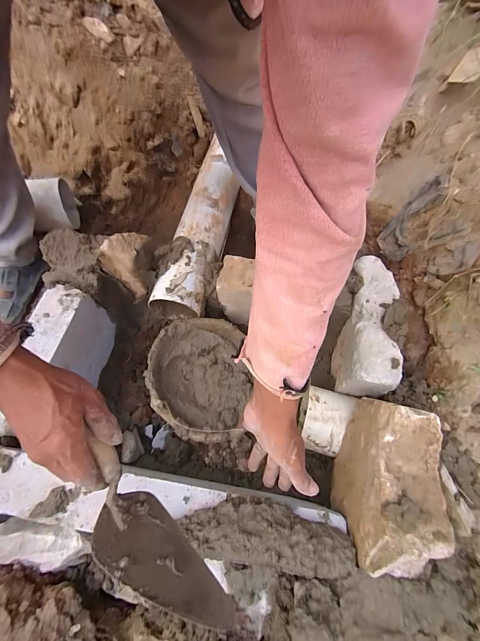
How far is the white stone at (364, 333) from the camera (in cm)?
52.9
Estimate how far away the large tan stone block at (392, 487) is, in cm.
39.3
